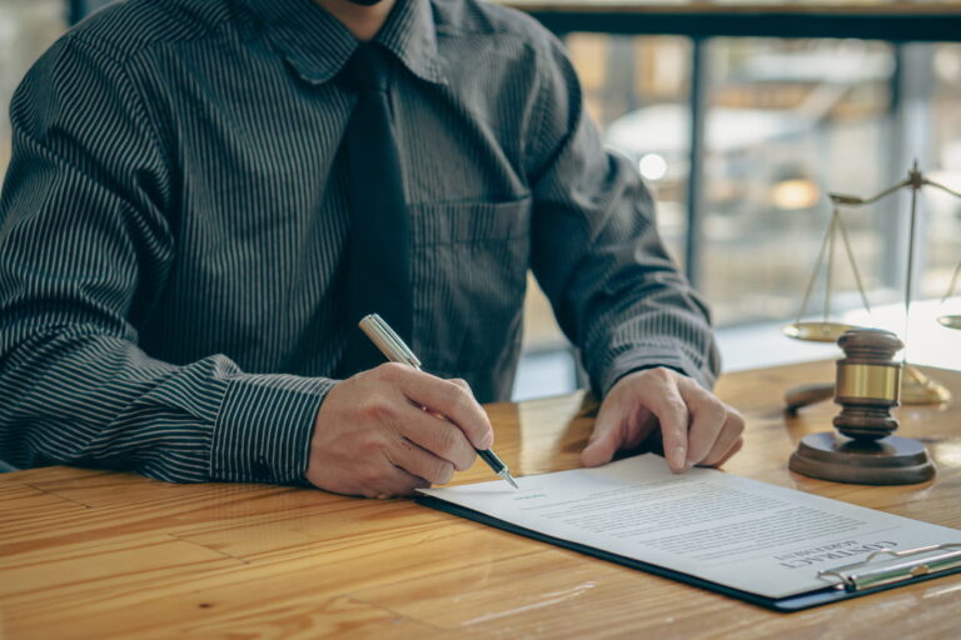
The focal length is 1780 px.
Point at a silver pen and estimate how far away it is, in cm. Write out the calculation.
Position in the image: (411, 359)
Edge pixels: (366, 316), (518, 488)
Span in pixels = sqrt((518 - 366)^2 + (488 - 316)^2) = 230 px
Physical span: about 13.8 cm
Distance from the camera = focal length * physical span / span in pixels = 1780 * 13.8 / 230 = 106.8 cm
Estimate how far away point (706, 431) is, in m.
1.093
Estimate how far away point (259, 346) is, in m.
1.291
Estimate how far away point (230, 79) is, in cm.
127.0
